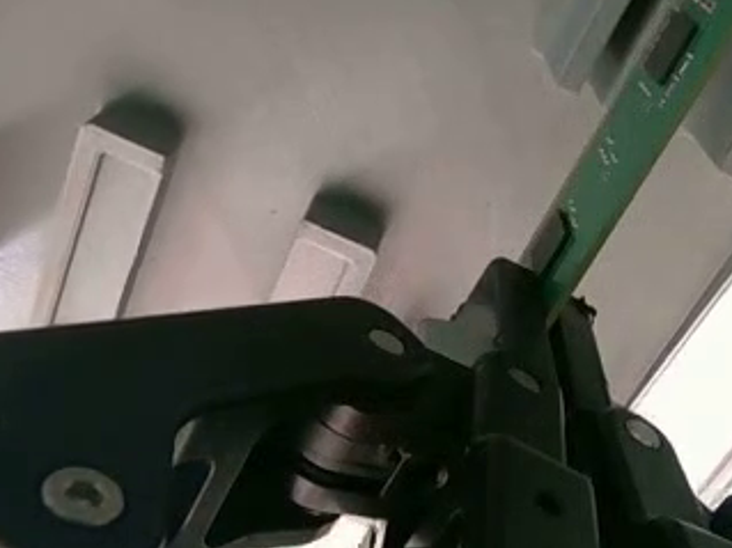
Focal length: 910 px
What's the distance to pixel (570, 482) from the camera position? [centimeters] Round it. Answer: 10
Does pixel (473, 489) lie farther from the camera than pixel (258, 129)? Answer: No
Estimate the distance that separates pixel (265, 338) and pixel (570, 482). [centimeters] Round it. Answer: 4
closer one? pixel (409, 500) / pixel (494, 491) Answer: pixel (494, 491)
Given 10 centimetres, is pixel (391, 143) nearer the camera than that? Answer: No
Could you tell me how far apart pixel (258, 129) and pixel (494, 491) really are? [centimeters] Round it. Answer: 13
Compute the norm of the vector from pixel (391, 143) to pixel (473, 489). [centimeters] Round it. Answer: 12
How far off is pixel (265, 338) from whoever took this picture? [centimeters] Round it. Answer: 11
